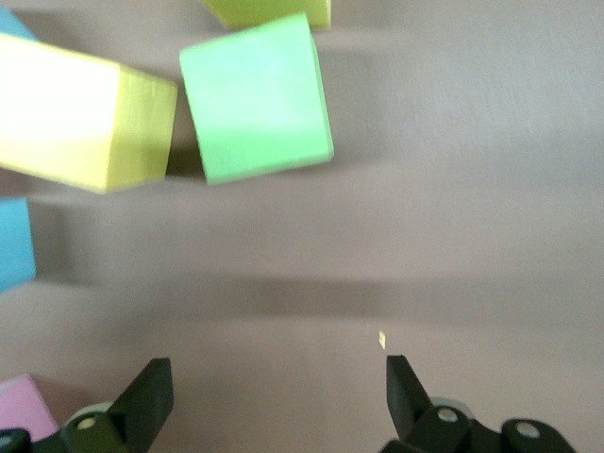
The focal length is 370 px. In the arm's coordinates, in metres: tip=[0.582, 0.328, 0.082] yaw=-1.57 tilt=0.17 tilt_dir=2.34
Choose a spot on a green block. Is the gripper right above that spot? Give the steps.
Green block: pixel (256, 99)
Going straight down, the gripper lands at: (302, 287)
Gap right in the picture: about -0.012 m
Gap up in the picture: about 0.114 m
Picture right, in the arm's axes = (cos(yaw), sin(yaw)) = (cos(-1.57), sin(-1.57)) = (0.001, -1.000)
Picture up, in the arm's axes = (-sin(yaw), cos(yaw)) = (1.000, 0.001)
Move = gap right * picture right + gap up * picture up = -0.012 * (0.001, -1.000) + 0.114 * (1.000, 0.001) = (0.114, 0.012) m
Goal = tip + move = (0.582, 0.328) + (0.114, 0.012) = (0.696, 0.340) m
Length of the move = sqrt(0.114^2 + 0.012^2) = 0.115 m
Lined up (within 0.02 m)? 0.115 >= 0.02, so no
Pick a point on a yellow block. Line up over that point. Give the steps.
Yellow block: pixel (80, 113)
Going straight down, the gripper lands at: (302, 287)
Gap right in the picture: about -0.096 m
Gap up in the picture: about 0.110 m
Picture right, in the arm's axes = (cos(yaw), sin(yaw)) = (cos(-1.57), sin(-1.57)) = (0.001, -1.000)
Picture up, in the arm's axes = (-sin(yaw), cos(yaw)) = (1.000, 0.001)
Move = gap right * picture right + gap up * picture up = -0.096 * (0.001, -1.000) + 0.110 * (1.000, 0.001) = (0.110, 0.096) m
Goal = tip + move = (0.582, 0.328) + (0.110, 0.096) = (0.692, 0.424) m
Length of the move = sqrt(0.110^2 + 0.096^2) = 0.146 m
Already lined up (within 0.02 m)? 0.146 >= 0.02, so no
